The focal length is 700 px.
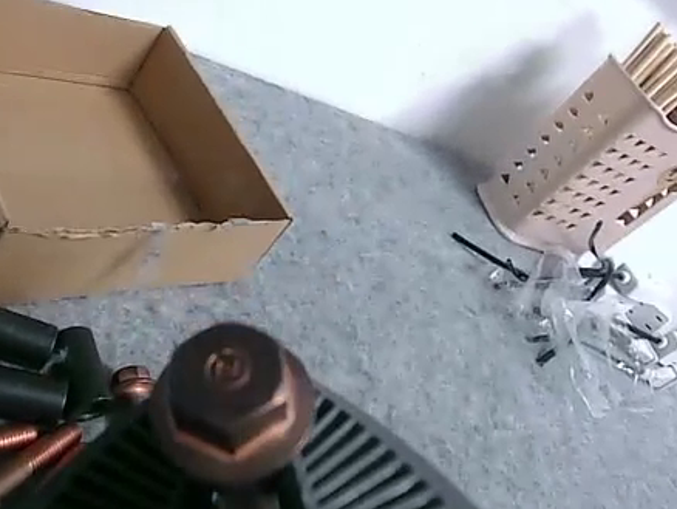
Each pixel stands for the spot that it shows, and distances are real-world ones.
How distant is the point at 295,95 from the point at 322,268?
0.650 feet

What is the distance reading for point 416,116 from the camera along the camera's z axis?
65.3cm

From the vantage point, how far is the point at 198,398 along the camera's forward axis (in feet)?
0.33

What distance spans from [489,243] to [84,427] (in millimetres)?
417

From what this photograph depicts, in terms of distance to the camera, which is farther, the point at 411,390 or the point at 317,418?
the point at 411,390

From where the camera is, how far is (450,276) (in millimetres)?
523

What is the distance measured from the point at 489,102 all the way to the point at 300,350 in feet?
1.29

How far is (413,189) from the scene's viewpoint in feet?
1.92

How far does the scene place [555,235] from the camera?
0.65 meters

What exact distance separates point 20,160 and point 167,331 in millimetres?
113

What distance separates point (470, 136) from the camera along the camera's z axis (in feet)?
2.29

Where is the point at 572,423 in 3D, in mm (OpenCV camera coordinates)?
(159, 115, 487)

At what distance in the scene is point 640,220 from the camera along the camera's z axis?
2.215 feet

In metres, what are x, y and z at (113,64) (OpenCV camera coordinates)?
(-0.132, -0.111, 0.403)

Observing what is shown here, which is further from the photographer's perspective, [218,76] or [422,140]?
[422,140]

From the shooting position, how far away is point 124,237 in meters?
0.27

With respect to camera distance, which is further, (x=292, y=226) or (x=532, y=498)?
(x=292, y=226)

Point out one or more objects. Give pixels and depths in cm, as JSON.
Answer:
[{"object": "bolt", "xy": [231, 393], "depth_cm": 10.0}]
